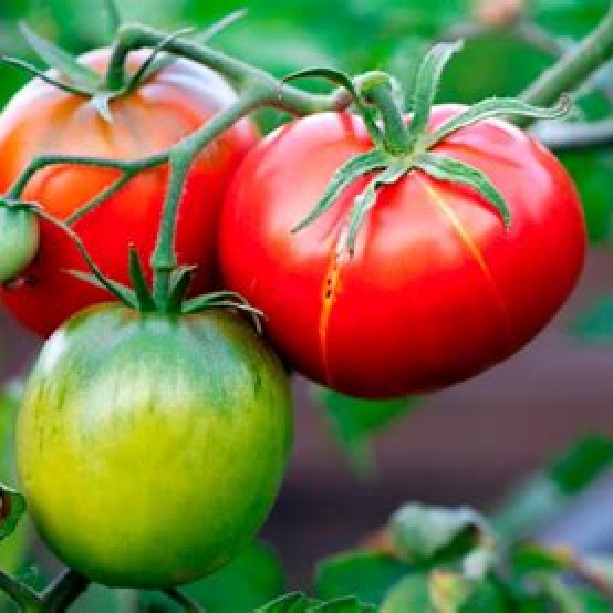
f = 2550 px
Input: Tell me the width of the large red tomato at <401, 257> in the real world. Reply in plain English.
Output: Width-wise, the large red tomato at <401, 257> comes in at 0.080 metres.
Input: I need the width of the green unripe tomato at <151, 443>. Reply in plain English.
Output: Width-wise, the green unripe tomato at <151, 443> comes in at 0.064 metres.
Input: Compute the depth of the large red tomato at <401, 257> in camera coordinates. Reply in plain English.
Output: The photo places the large red tomato at <401, 257> at a depth of 0.549 metres.
